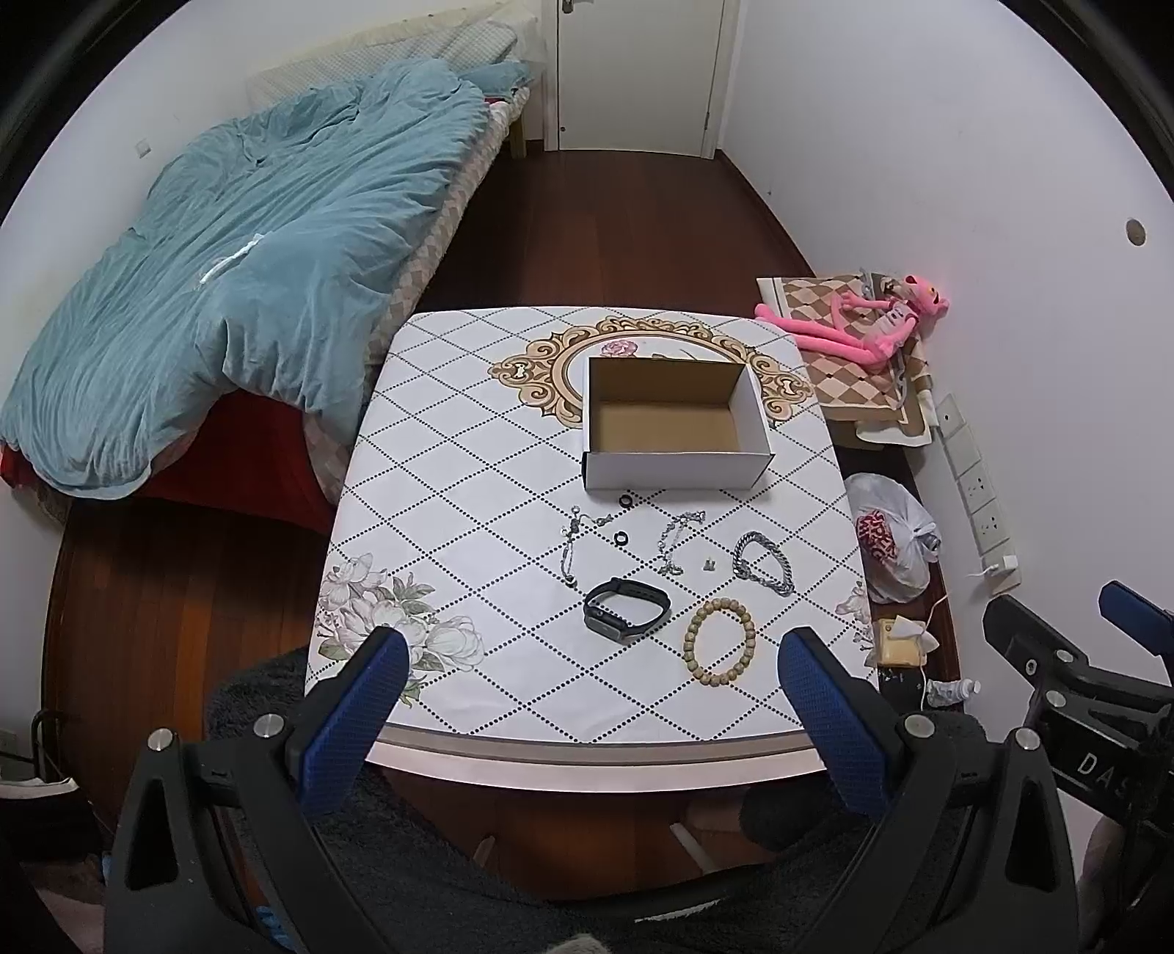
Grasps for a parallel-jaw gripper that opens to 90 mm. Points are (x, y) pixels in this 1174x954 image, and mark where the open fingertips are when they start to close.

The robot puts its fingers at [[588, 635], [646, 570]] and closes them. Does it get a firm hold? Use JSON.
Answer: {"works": true}

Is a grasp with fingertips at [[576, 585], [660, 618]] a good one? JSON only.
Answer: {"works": false, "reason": "misses"}

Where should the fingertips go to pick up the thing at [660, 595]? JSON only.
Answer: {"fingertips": [[605, 648], [651, 570]]}

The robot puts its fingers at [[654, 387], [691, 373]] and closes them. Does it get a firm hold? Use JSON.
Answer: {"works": false, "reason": "slips"}

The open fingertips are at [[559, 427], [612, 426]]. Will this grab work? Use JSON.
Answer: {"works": true}

